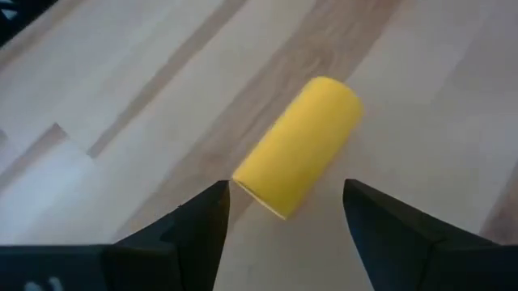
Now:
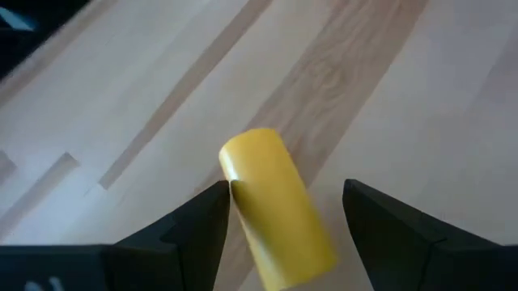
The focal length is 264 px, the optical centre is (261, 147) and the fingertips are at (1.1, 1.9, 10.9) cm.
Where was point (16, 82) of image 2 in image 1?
[9, 54]
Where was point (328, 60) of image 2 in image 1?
[309, 45]
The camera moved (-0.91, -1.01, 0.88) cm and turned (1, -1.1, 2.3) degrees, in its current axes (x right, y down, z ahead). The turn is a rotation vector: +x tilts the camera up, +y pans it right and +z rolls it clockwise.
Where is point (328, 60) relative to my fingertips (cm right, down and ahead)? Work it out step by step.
Match in image 1: (309, 45)
Lens distortion: small
With the camera's turn undone = (309, 45) rotated by (-1, 1.1, -2.3) degrees = (310, 48)
Shift in x = 310 - 328 = -18 px
Pixels from centre = 310 - 261 = 49 px
Depth = (focal length × move right - pixels from centre × move ahead) / shift = (264 × (-0.91) - 49 × 0.88) / (-18) = (-240.24 - 43.12) / (-18) = -283.36 / (-18) = 15.7 cm
Right of the camera = (x - centre x) × depth / focal length = (328 - 261) × 15.7 / 264 = 4.0 cm
Down from the camera = (y - centre y) × depth / focal length = (60 - 147) × 15.7 / 264 = -5.2 cm
From the fingertips = (right, down, depth) - fingertips = (4.0, -5.2, 15.7) - (1.1, 1.9, 10.9) = (2.9, -7.1, 4.8) cm
Would the fingertips close on that exact spot? no
